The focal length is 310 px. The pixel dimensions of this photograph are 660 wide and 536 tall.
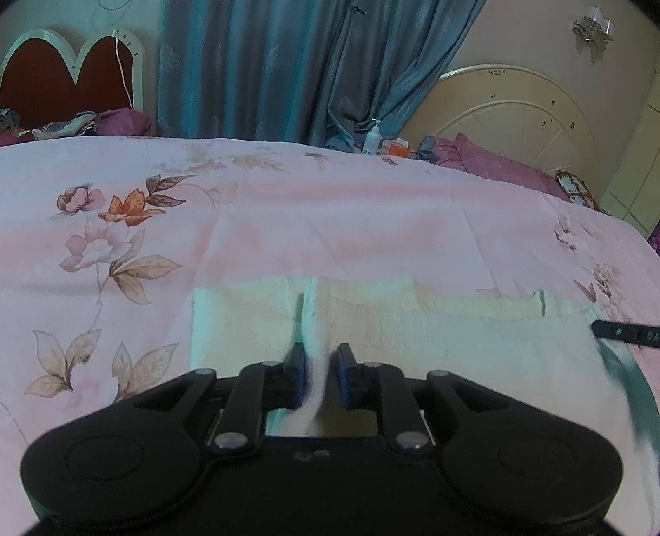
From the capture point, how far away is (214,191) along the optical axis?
248 mm

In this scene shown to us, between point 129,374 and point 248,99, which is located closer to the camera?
point 129,374

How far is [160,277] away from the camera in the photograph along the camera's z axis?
181 mm

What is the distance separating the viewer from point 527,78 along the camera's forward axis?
1.132m

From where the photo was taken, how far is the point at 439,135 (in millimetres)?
1404

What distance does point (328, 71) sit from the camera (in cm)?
111.0

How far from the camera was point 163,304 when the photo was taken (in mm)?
171

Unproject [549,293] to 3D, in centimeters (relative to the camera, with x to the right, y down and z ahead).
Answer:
(23.5, 1.4, 25.7)

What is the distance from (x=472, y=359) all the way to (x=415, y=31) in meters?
1.474

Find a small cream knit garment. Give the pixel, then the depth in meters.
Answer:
(433, 338), 0.179 meters

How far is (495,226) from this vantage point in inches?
12.63

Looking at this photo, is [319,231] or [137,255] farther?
[319,231]

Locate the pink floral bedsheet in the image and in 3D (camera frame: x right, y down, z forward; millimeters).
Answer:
[288, 215], at (-28, -53, 248)

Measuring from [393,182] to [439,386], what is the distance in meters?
0.281

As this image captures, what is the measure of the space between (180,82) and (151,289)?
1.339 meters

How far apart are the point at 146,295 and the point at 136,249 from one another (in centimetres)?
4.1

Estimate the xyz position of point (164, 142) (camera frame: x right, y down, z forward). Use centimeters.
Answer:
(-20.3, -17.7, 32.8)

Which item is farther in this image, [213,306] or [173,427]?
[213,306]

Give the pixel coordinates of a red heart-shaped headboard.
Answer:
(69, 78)

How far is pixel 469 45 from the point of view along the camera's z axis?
104.8cm

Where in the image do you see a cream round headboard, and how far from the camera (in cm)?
(516, 119), 132.2 cm
